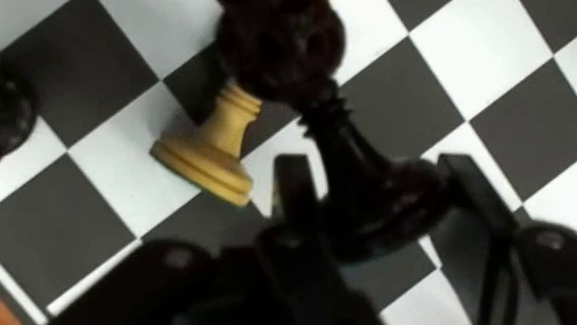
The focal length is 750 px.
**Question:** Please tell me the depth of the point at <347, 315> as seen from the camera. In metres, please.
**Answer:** around 0.099 metres

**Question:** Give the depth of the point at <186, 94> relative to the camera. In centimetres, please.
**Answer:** around 25.1 centimetres

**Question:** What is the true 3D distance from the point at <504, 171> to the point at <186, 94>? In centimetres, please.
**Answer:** around 12.1 centimetres

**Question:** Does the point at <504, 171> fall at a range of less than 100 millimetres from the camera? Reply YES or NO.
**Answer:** NO

